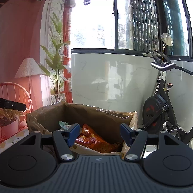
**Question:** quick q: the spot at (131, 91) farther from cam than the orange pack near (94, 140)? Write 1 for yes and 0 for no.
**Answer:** 1

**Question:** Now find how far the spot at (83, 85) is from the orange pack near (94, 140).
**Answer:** Close to 104.2 centimetres.

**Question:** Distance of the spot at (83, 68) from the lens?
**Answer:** The depth is 123.7 centimetres.

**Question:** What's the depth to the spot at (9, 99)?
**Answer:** Maybe 51.7 centimetres.

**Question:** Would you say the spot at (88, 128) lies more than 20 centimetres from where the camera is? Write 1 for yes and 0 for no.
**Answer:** 1

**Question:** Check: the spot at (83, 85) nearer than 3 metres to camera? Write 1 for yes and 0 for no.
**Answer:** 1

